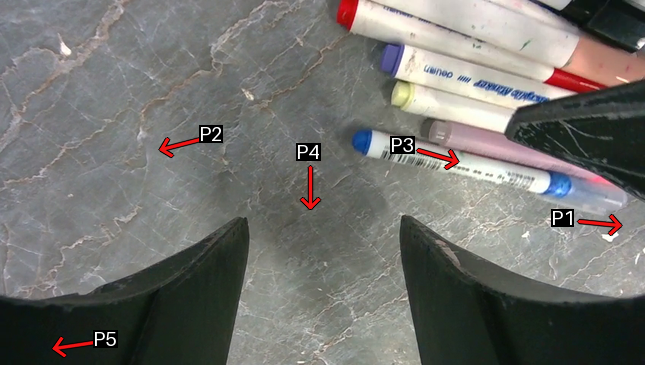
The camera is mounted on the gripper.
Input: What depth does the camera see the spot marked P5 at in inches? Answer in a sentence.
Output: The spot marked P5 is at a depth of 1.9 inches.
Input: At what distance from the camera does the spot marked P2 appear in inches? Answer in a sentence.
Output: The range from the camera to the spot marked P2 is 6.0 inches.
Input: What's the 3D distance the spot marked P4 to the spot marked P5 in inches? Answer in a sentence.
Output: The 3D distance between the spot marked P4 and the spot marked P5 comes to 4.7 inches.
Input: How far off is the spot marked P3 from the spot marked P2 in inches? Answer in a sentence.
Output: The spot marked P2 and the spot marked P3 sit about 5.3 inches from each other.
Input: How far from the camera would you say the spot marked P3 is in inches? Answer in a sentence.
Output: The camera's distance to the spot marked P3 comes out to 5.8 inches.
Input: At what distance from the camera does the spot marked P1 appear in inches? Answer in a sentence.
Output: The range from the camera to the spot marked P1 is 6.7 inches.
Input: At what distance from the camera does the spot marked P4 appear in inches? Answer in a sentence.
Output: In camera coordinates, the spot marked P4 has a depth of 6.4 inches.
